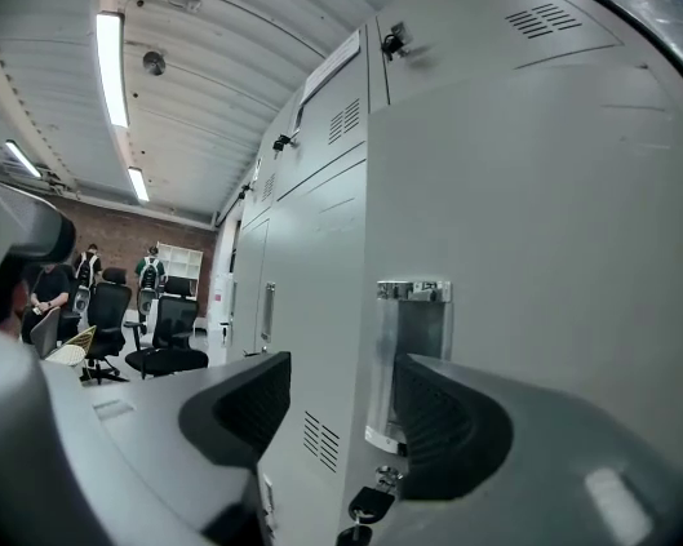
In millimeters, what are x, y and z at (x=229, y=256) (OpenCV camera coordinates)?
(-2284, -316, 3634)

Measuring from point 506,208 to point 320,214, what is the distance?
0.699 feet

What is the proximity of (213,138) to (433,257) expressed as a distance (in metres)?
2.821

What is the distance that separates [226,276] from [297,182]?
1.499 metres

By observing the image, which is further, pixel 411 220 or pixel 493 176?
pixel 411 220

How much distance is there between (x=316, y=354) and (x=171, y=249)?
4628 mm

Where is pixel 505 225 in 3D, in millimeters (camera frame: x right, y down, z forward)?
(106, -29, 101)

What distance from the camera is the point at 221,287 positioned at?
151.6 centimetres

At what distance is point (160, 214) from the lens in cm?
302.9

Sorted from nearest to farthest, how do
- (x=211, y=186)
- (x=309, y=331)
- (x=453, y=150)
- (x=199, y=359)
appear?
1. (x=453, y=150)
2. (x=309, y=331)
3. (x=199, y=359)
4. (x=211, y=186)

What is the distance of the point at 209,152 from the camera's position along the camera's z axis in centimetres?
204.1

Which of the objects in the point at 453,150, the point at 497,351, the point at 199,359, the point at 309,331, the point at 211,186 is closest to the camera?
the point at 497,351

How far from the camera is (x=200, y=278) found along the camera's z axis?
3.661m

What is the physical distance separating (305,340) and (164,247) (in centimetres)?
464.6

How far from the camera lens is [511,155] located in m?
0.095

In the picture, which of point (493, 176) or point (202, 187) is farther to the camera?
point (202, 187)

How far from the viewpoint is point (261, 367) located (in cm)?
8.8

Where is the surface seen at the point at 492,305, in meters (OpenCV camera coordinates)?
(0.093, 0.021, 0.103)

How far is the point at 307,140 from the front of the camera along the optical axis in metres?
0.331

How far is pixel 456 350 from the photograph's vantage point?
12.7cm

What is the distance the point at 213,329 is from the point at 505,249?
6.203 feet

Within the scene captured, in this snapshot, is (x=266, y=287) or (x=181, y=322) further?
(x=181, y=322)

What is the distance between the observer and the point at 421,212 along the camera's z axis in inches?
5.80
